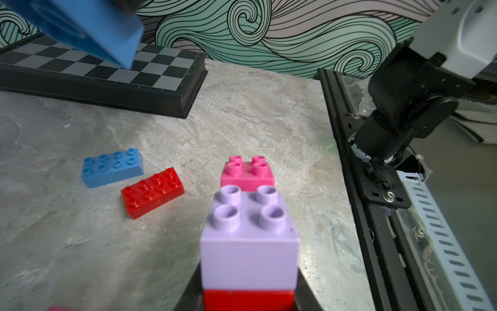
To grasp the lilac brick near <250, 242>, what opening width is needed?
Close to 3.0 cm.
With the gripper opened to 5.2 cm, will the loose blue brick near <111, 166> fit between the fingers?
Yes
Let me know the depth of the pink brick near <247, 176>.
Estimated at 9.0 cm.
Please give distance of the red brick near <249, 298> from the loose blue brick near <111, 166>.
~24.0 cm
